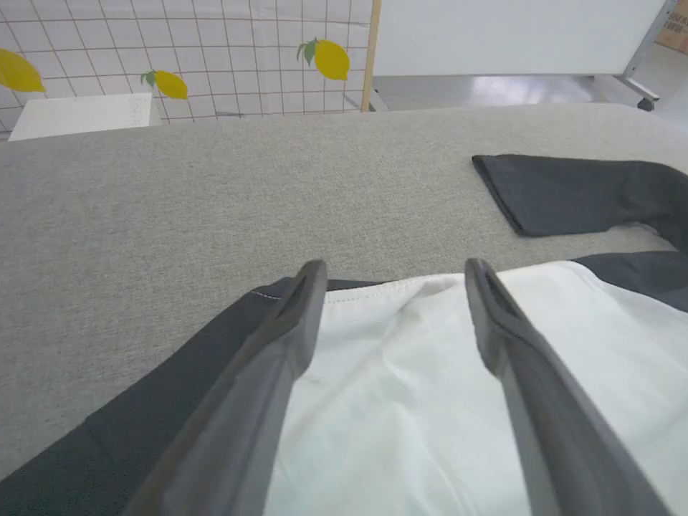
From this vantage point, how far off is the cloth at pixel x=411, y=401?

16.3cm.

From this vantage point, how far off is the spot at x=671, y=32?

186.9cm.

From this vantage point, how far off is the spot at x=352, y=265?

22.1cm.

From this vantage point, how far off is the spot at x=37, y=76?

63.6cm.

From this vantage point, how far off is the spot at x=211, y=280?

21.0cm.

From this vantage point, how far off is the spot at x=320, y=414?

15.8cm.

